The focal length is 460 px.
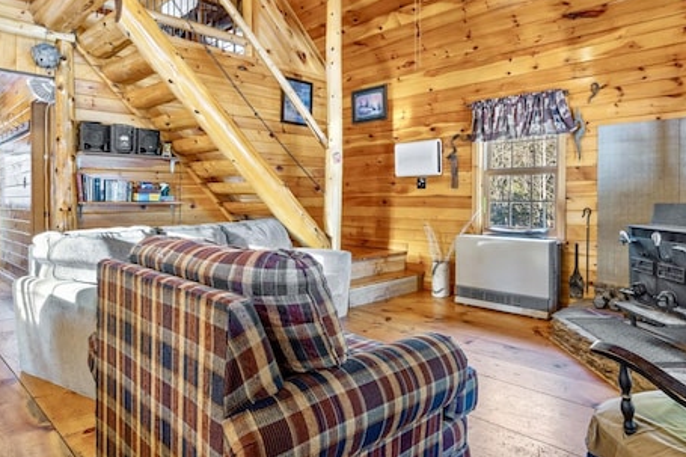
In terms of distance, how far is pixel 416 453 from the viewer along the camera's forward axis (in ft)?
4.73

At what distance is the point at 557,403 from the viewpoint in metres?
2.40

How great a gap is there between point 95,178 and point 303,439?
4.08 metres

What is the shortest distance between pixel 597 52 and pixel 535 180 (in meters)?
1.22

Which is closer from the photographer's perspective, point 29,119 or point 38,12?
point 38,12

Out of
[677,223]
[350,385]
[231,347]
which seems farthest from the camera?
[677,223]

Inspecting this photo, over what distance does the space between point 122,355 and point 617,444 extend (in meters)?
1.46

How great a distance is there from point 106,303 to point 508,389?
2.09 meters

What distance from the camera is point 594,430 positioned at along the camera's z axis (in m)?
1.35

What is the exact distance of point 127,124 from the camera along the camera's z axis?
15.4 ft

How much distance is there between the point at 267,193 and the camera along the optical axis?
3.93 meters

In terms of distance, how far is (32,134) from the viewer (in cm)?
498

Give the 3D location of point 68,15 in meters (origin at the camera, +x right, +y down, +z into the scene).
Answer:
(-2.17, -1.70, 3.73)

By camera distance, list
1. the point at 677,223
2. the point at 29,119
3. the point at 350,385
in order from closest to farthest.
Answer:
the point at 350,385 → the point at 677,223 → the point at 29,119

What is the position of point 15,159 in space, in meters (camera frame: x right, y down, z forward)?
(-4.06, -0.89, 6.02)

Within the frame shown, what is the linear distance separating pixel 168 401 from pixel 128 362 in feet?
0.92

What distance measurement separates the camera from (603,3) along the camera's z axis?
135 inches

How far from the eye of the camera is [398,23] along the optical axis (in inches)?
187

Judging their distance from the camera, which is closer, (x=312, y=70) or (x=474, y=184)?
(x=474, y=184)

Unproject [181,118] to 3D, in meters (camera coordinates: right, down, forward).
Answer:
(-1.47, -1.02, 4.30)

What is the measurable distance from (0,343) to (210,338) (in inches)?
135

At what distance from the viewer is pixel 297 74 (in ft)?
18.7

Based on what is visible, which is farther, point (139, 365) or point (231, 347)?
point (139, 365)
